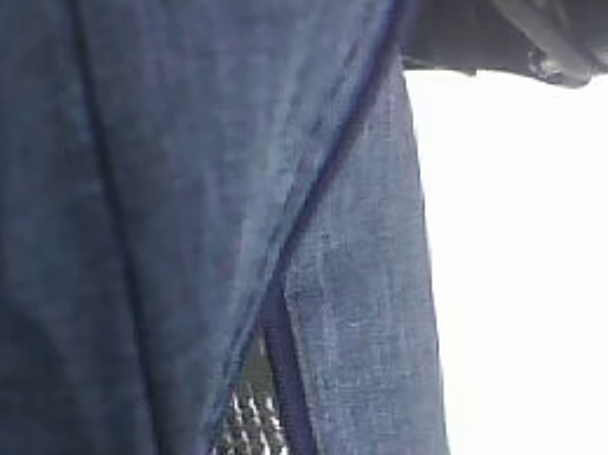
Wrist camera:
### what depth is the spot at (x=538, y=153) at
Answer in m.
0.444 m

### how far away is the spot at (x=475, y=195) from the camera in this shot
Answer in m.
0.426 m

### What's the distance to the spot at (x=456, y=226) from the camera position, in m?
0.422 m

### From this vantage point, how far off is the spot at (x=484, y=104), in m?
0.430 m

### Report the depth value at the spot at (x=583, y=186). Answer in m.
0.457 m

